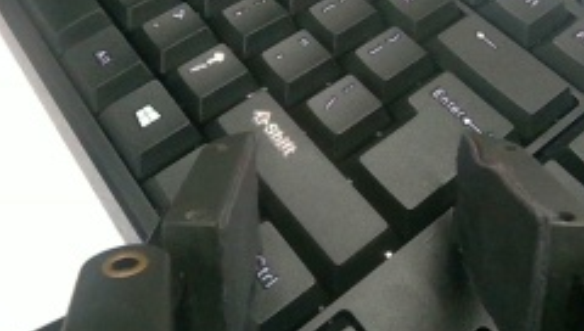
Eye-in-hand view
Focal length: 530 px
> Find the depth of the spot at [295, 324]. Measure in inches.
Approximately 4.1 in.
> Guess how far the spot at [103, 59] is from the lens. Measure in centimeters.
Approximately 13.7 cm.
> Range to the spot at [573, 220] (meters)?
Approximately 0.067 m.
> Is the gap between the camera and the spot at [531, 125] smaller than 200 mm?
Yes.
